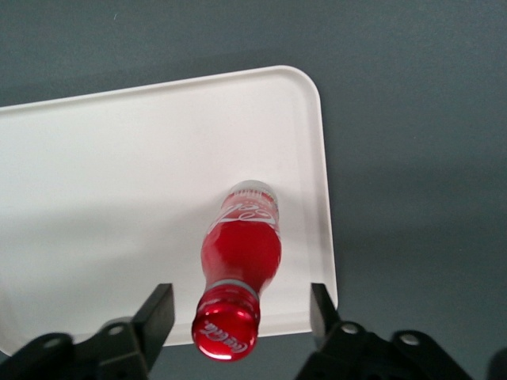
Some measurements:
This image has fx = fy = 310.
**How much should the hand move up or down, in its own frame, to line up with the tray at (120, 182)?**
up by 42 millimetres

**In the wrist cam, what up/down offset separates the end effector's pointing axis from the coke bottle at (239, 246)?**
up by 21 millimetres

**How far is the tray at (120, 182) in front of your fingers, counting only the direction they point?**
149 millimetres

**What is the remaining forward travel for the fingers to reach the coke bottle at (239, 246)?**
15 millimetres

